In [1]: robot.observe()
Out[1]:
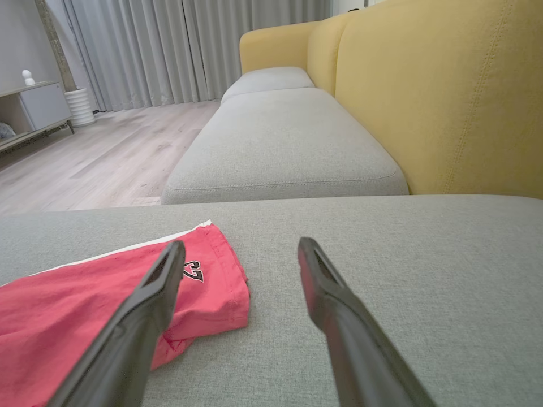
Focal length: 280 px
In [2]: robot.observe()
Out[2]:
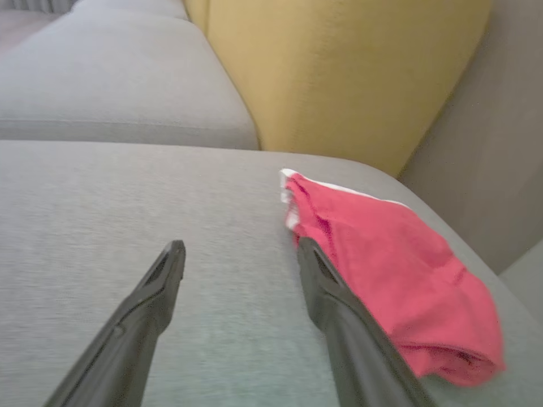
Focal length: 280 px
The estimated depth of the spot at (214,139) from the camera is 20.3 inches.
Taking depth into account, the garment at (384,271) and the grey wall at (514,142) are 17.6 inches apart.
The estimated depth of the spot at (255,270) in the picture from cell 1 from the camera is 11.8 inches.
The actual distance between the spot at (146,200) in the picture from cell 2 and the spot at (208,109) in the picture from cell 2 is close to 13.4 inches.
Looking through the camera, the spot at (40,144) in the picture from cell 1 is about 96.0 inches away.
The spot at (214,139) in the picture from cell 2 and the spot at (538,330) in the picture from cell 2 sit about 19.2 inches from each other.
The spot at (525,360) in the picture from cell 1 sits 8.4 inches from the camera.
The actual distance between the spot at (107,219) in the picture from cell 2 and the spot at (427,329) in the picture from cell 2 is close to 9.3 inches.
